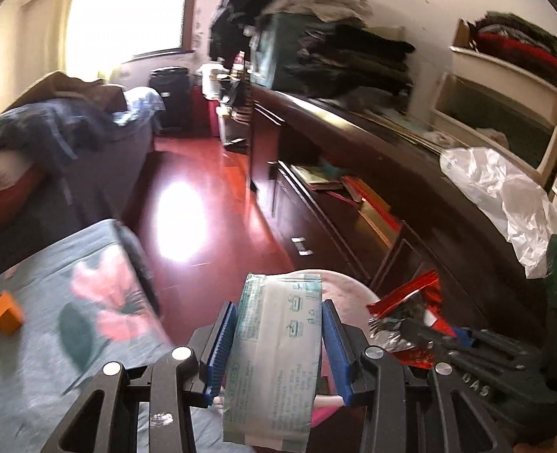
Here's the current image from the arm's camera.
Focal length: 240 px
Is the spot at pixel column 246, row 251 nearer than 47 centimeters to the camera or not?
No

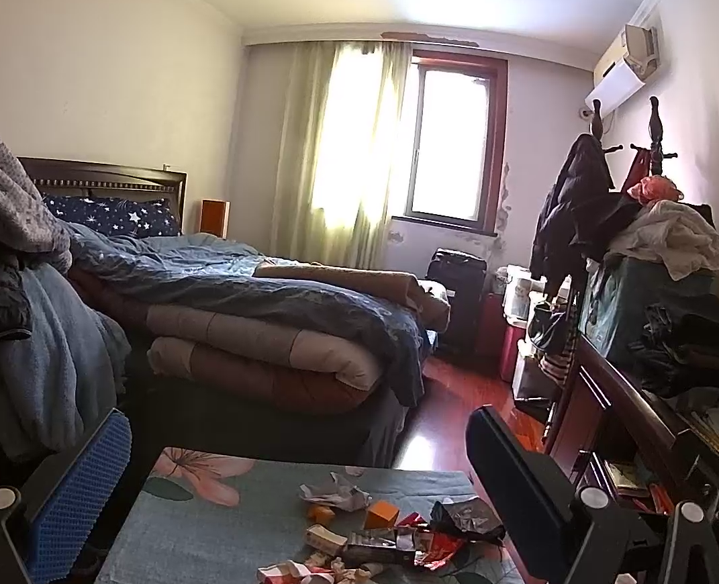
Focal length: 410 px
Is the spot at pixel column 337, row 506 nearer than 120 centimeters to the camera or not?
Yes

